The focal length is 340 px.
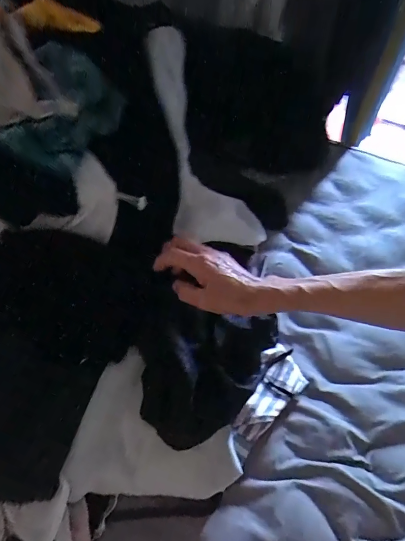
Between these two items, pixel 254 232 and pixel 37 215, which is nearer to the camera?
pixel 37 215

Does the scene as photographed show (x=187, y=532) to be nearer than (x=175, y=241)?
No

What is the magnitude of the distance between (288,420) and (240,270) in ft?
0.980

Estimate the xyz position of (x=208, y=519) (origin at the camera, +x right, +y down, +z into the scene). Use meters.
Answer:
(0.008, 0.344, 0.471)

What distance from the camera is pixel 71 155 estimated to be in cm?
54.3

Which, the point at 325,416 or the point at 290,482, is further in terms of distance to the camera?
the point at 325,416

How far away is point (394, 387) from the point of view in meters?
0.591

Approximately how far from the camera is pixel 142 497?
478 mm

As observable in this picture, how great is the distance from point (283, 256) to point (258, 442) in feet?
1.269

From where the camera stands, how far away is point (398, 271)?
1.172 ft

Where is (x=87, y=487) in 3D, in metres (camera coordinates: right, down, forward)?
(-0.150, 0.285, 0.448)

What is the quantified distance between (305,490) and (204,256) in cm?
38.2

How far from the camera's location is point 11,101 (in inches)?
19.15

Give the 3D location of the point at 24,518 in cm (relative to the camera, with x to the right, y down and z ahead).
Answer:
(-22.2, 30.9, 42.6)

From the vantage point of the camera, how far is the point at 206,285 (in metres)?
0.397

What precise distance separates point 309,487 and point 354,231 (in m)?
0.542

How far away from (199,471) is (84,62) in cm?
66.9

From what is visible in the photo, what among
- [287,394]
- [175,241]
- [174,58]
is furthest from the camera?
[174,58]

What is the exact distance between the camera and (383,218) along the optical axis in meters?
0.823

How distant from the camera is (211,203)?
68.8cm

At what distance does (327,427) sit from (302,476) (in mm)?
83

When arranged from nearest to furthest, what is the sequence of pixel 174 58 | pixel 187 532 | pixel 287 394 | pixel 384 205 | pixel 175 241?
pixel 175 241
pixel 187 532
pixel 287 394
pixel 174 58
pixel 384 205

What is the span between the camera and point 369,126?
1.173 m
